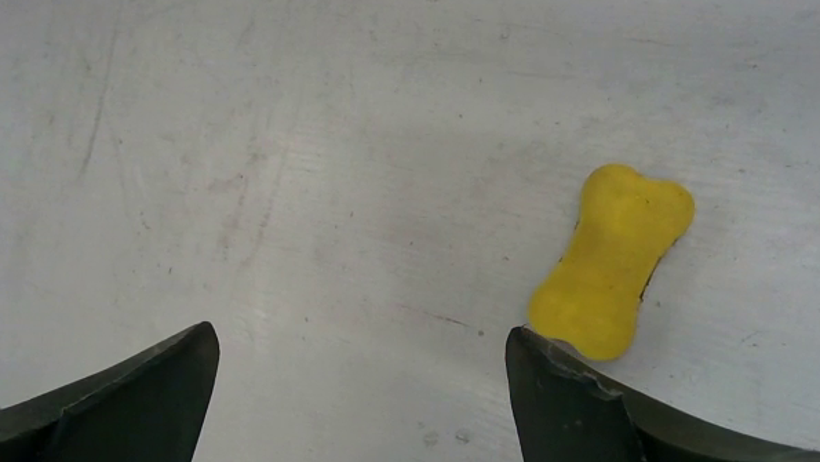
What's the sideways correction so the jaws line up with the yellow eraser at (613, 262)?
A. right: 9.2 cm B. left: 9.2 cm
A. right: 9.2 cm

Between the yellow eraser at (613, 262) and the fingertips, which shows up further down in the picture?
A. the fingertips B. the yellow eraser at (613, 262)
A. the fingertips

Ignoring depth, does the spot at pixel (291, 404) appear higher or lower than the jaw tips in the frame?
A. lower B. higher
A. lower

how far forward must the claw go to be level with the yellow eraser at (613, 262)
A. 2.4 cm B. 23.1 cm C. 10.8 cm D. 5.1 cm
D. 5.1 cm

